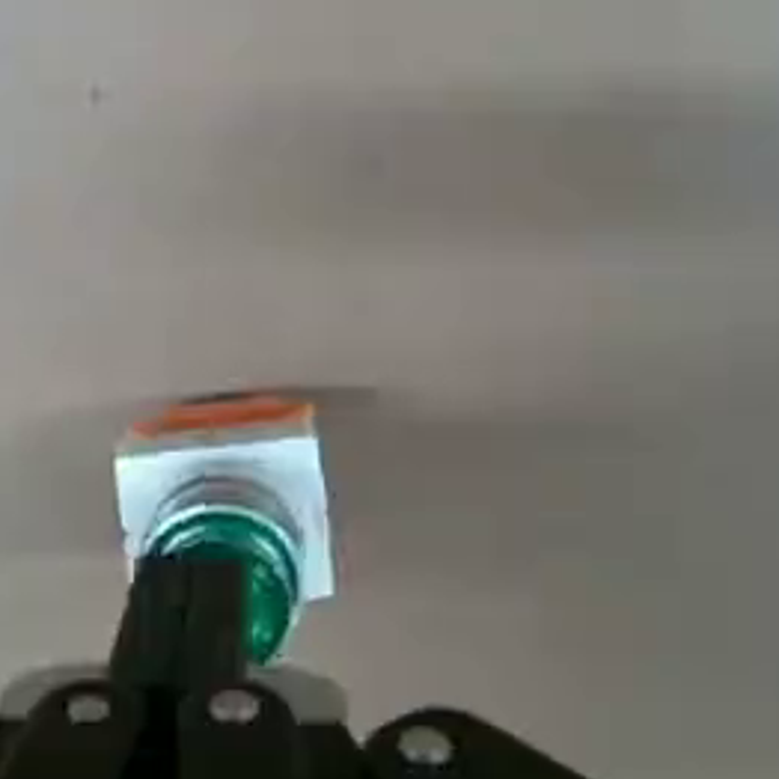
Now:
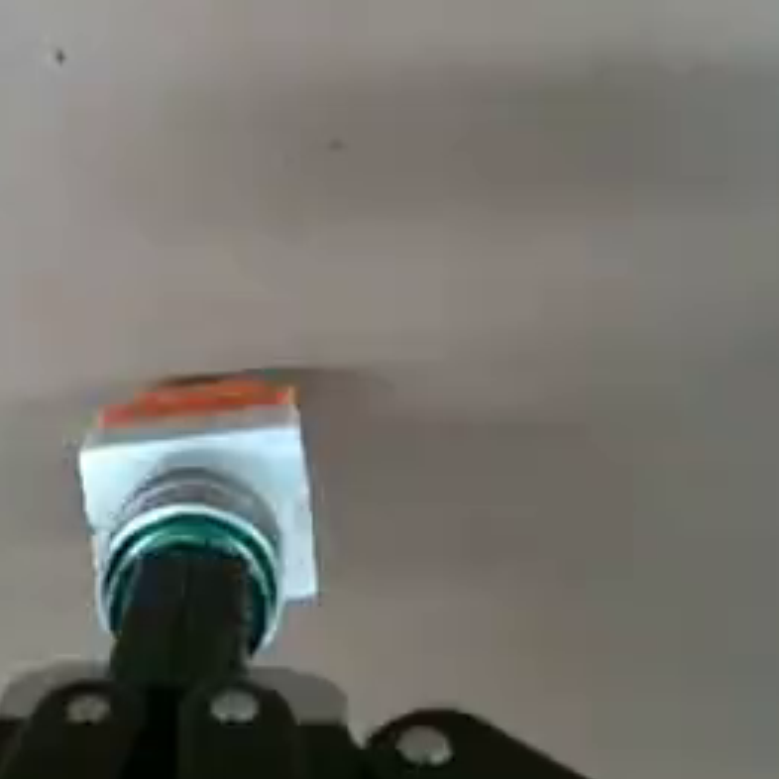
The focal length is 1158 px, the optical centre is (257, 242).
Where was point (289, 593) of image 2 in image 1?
[309, 593]
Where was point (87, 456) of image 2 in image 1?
[121, 463]
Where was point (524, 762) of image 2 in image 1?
on the gripper
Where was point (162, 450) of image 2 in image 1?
[192, 458]
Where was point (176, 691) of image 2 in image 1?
on the gripper
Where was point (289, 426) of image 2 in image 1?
[309, 439]
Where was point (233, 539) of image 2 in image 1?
[260, 540]
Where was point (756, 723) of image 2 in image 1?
[757, 722]
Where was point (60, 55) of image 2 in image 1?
[94, 85]
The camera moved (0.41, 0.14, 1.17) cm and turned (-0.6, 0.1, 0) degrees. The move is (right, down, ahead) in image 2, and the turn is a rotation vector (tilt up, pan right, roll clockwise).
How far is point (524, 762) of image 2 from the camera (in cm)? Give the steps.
In image 1: it moves with the camera, so can't triangulate
Estimated depth: about 10.1 cm
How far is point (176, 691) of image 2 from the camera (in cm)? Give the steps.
In image 1: it moves with the camera, so can't triangulate
Estimated depth: about 12.1 cm
